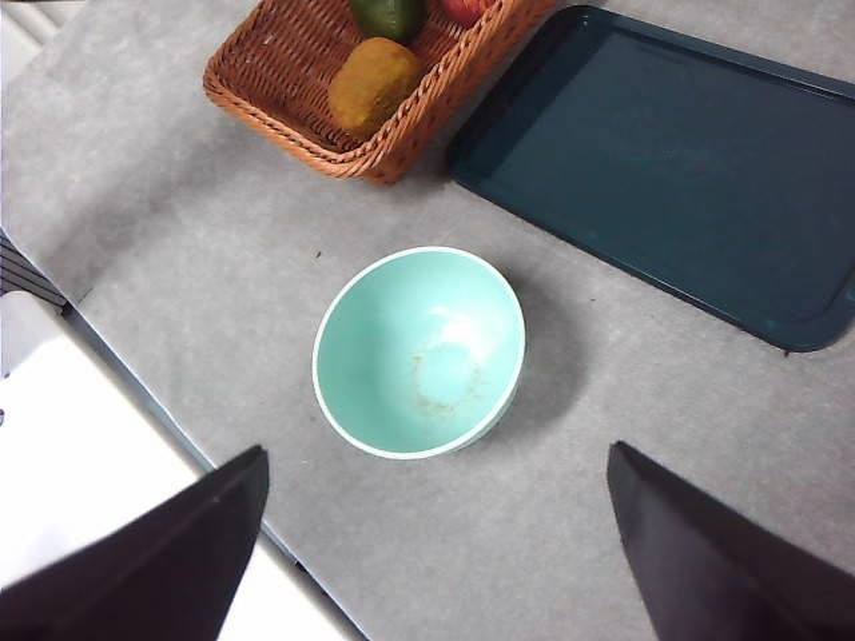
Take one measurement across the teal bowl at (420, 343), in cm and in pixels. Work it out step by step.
True size ≈ 11.6 cm
Opposite edges: (418, 249), (418, 457)
Size in pixels = 457 - 249 = 208 px
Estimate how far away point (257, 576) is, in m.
0.357
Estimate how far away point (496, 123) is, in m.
0.426
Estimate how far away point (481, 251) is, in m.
0.395
